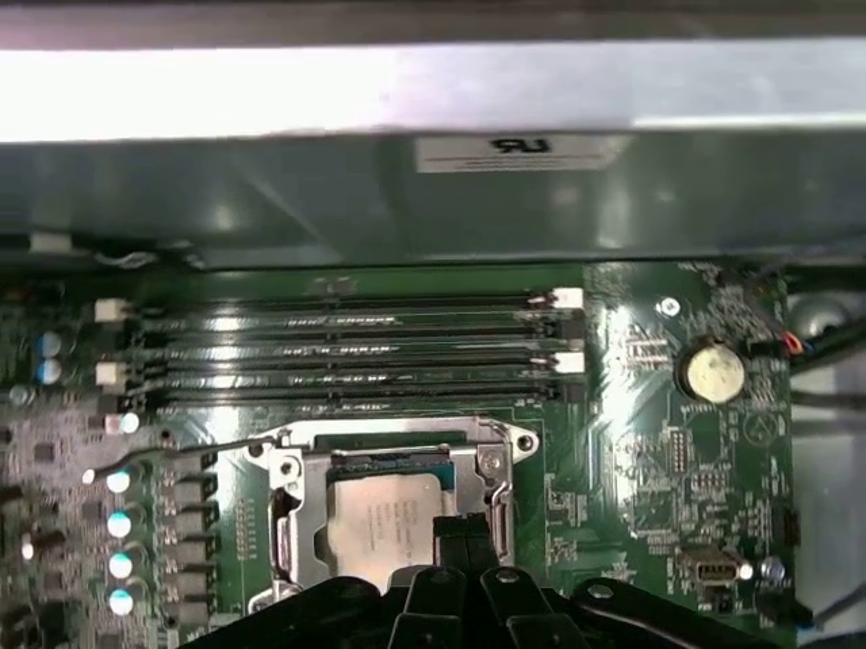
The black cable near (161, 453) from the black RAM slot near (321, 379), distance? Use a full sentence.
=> Going straight from the black cable near (161, 453) to the black RAM slot near (321, 379) covers 2.4 inches.
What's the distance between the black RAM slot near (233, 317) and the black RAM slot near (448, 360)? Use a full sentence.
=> The black RAM slot near (448, 360) lies at a distance from the black RAM slot near (233, 317) of about 3.0 inches.
